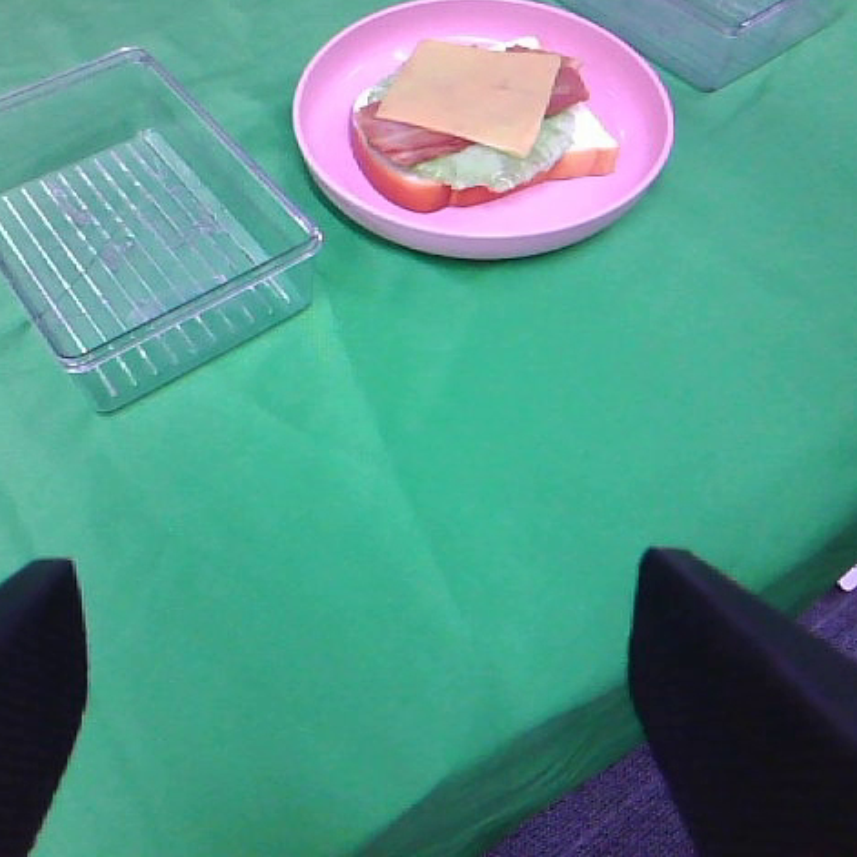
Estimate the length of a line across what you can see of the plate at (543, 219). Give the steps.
Physical size ≈ 20.8 cm
Opposite edges: (293, 126), (672, 126)
Apparent size = 672 - 293 = 379 px
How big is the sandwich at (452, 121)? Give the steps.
Physical size ≈ 13.5 cm
Opposite edges: (351, 146), (587, 90)
Apparent size = √((587 - 351)² + (146 - 90)²) = 243 px
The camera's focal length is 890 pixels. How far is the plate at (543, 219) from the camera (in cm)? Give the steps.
Distance from the camera = focal length · physical size / apparent size = 890 · 20.8 / 379 = 48.8 cm
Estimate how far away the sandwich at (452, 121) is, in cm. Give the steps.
Distance from the camera = focal length · physical size / apparent size = 890 · 13.5 / 243 = 49.4 cm
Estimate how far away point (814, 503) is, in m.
0.399
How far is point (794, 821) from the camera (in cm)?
8.3
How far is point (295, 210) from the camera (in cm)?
43.3
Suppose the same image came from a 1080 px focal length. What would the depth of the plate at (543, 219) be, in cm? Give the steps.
Distance from the camera = focal length · physical size / apparent size = 1080 · 20.8 / 379 = 59.3 cm
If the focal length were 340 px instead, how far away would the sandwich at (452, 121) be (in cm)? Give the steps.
Distance from the camera = focal length · physical size / apparent size = 340 · 13.5 / 243 = 18.9 cm
